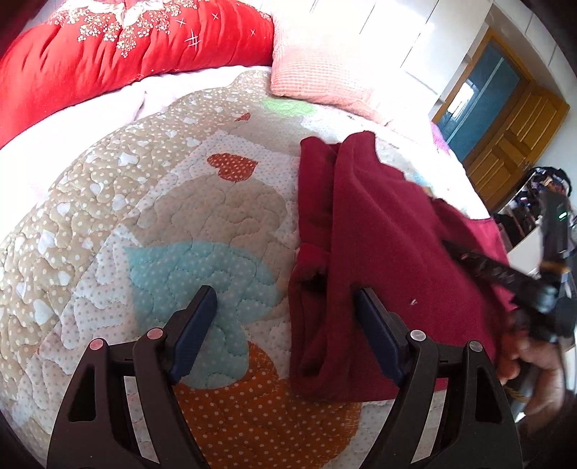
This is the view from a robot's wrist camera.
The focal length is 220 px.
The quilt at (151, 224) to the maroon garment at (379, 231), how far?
approximately 15.1 centimeters
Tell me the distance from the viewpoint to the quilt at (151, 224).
approximately 12.6 centimeters
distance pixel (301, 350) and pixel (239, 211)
approximately 10.1 centimeters
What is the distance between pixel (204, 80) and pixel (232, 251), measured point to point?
approximately 36.0 centimeters
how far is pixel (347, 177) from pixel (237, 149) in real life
approximately 10.9 centimeters
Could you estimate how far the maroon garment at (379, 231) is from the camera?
approximately 14.1 centimeters
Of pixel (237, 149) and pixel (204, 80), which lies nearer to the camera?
pixel (237, 149)
